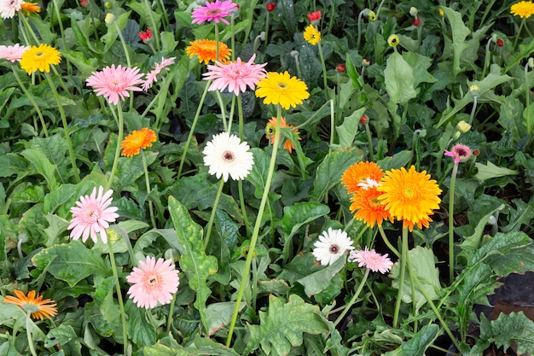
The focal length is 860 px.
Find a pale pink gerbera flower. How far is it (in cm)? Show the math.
Pixel: (235, 75)
Edges: (204, 78), (264, 72)
Apparent size = √((264 − 204)² + (78 − 72)²) = 60 px
True size ≈ 9.7 cm
Distance = focal length × true size ÷ apparent size = 860 × 9.7 ÷ 60 = 139.0 cm
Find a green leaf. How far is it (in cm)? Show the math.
Pixel: (193, 256)
Edges: (174, 198), (206, 329)
Apparent size = √((206 − 174)² + (329 − 198)²) = 135 px
True size ≈ 22.2 cm
Distance = focal length × true size ÷ apparent size = 860 × 22.2 ÷ 135 = 141.4 cm
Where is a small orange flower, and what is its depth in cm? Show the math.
Pixel: (208, 50)
Edges: (185, 49), (231, 53)
Apparent size = √((231 − 185)² + (53 − 49)²) = 46 px
True size ≈ 9.2 cm
Distance = focal length × true size ÷ apparent size = 860 × 9.2 ÷ 46 = 172.0 cm
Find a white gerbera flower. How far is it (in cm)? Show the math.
Pixel: (228, 157)
Edges: (207, 143), (250, 170)
Apparent size = √((250 − 207)² + (170 − 143)²) = 51 px
True size ≈ 7.8 cm
Distance = focal length × true size ÷ apparent size = 860 × 7.8 ÷ 51 = 131.5 cm
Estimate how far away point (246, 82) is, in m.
1.363
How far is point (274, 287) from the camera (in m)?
1.486
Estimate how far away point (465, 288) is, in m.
1.476
